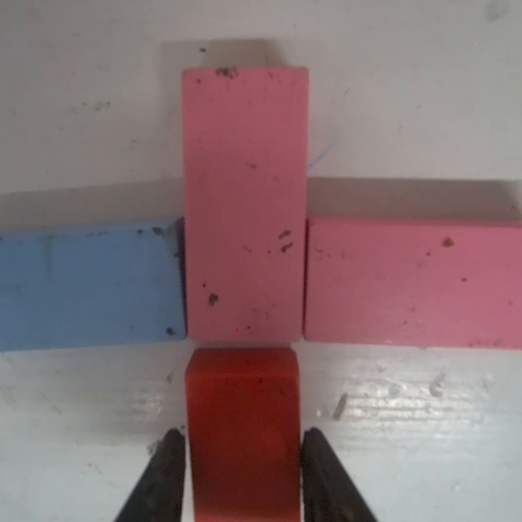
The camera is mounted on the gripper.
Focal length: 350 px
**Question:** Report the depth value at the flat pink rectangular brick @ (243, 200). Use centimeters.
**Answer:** About 7.9 cm

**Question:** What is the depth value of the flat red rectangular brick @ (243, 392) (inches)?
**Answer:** About 3.4 in

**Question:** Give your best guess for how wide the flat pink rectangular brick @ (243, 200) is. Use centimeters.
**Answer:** About 2.8 cm

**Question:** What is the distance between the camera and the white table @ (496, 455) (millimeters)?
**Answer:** About 102 mm

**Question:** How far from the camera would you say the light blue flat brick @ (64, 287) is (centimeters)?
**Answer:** About 8.6 cm

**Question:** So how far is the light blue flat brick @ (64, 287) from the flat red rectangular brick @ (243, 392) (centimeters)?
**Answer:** About 5.0 cm

